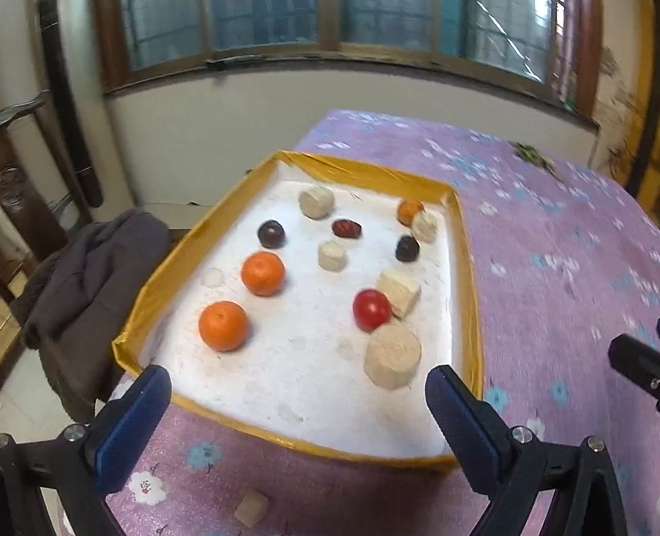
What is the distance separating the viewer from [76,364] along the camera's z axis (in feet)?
1.315

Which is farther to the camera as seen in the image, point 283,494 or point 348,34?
point 348,34

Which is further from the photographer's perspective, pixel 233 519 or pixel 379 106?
pixel 379 106

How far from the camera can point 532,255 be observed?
0.316 m

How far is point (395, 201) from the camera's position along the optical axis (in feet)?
1.230

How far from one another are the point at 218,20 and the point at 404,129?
1.415 metres

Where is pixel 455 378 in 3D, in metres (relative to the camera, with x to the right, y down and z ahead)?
(0.043, 0.037, 0.094)

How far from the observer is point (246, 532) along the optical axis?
0.119 metres

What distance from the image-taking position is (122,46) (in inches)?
46.73

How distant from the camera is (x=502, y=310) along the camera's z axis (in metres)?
0.255

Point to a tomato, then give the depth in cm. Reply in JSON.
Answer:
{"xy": [371, 309], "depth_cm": 21.8}

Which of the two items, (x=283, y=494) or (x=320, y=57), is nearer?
(x=283, y=494)

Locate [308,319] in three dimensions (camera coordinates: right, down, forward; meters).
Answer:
(-0.016, 0.039, 0.234)

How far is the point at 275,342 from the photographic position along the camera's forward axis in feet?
0.708

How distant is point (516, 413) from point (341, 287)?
17.8cm

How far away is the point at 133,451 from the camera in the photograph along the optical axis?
63 millimetres

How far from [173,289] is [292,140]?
135.9cm

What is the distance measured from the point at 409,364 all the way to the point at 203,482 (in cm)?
14.7
